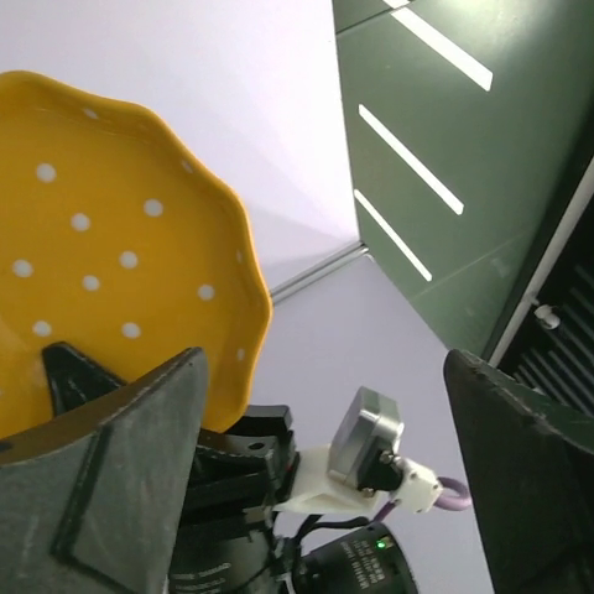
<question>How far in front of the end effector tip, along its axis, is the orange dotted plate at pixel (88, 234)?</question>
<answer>About 82 mm.</answer>
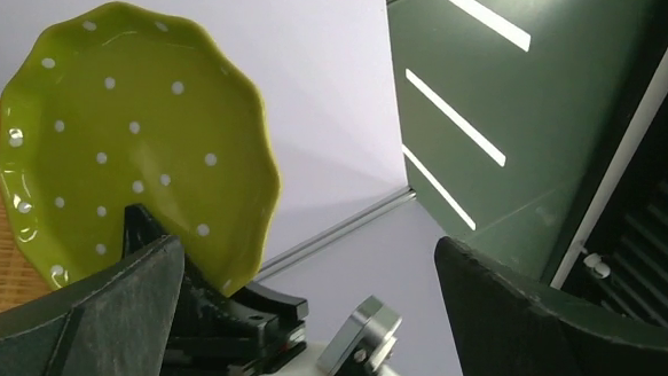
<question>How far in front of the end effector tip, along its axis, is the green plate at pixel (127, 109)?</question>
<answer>About 132 mm.</answer>
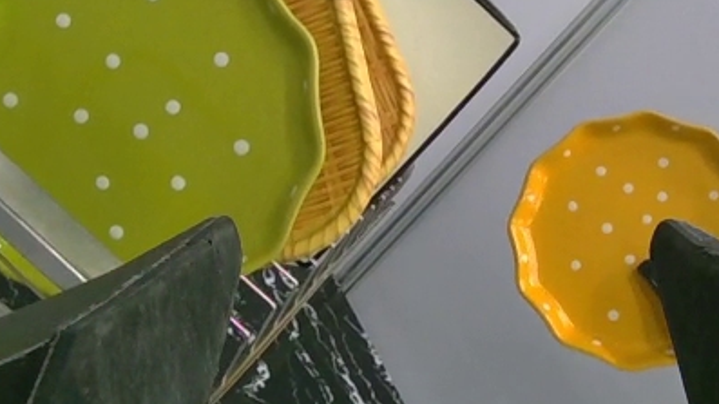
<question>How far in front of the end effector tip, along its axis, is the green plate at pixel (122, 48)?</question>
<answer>About 176 mm.</answer>
